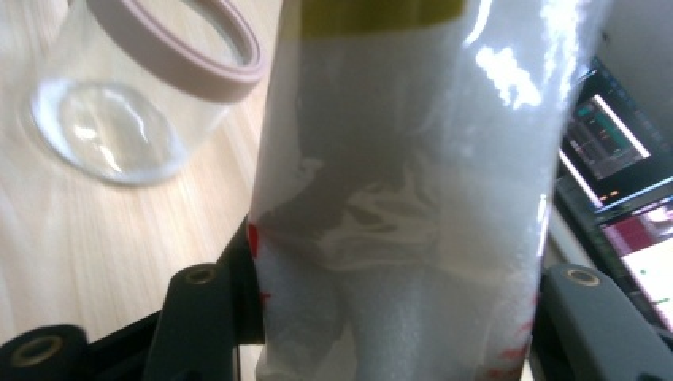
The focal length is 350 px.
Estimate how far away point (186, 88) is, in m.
0.15
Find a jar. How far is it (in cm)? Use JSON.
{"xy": [135, 88], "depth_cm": 14.6}
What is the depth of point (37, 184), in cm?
15.5
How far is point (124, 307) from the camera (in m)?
0.15
